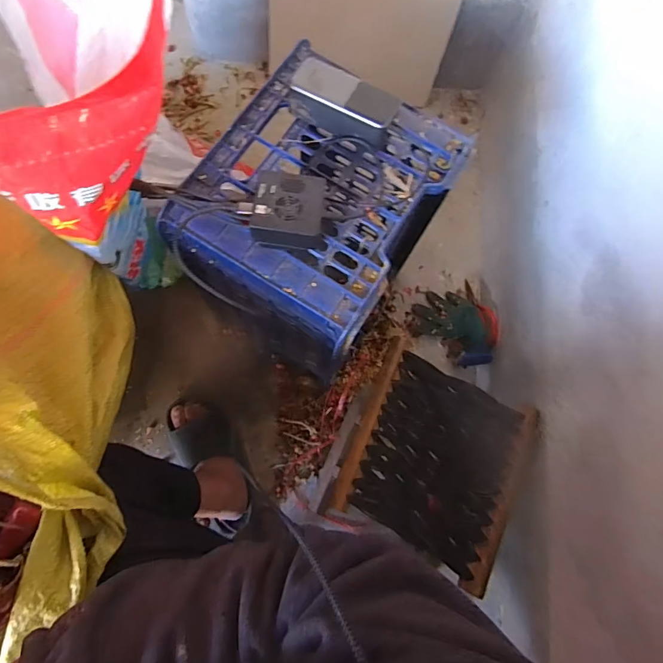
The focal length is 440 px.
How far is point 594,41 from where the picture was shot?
2.295ft

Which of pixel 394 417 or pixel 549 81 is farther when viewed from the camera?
pixel 549 81

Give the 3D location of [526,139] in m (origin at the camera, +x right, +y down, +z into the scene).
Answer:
(0.367, -0.370, 0.875)

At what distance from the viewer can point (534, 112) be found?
85.9cm

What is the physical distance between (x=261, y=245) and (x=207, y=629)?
0.373 meters

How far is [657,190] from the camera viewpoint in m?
0.556

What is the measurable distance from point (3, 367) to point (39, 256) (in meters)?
0.122

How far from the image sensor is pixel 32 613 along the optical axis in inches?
14.47

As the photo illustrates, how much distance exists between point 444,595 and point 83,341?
1.319 ft

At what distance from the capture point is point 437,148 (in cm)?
57.2

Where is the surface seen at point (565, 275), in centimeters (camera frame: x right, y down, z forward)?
(34.8, -8.8, 70.7)

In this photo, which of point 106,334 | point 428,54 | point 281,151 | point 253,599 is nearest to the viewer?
point 253,599

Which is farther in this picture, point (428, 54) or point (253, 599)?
point (428, 54)

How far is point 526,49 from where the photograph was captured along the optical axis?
2.997ft

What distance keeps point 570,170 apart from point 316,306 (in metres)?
0.501

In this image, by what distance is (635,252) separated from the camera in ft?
1.891

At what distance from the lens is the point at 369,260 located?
0.527 m

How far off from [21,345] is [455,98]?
43.61 inches

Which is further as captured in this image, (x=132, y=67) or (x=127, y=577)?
(x=127, y=577)

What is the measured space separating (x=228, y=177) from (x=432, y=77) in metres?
0.756

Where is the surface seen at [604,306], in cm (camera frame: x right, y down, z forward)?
(35.2, -3.4, 61.7)

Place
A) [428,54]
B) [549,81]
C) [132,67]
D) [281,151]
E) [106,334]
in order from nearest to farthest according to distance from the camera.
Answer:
[132,67] → [106,334] → [281,151] → [549,81] → [428,54]

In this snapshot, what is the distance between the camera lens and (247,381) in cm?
94.6
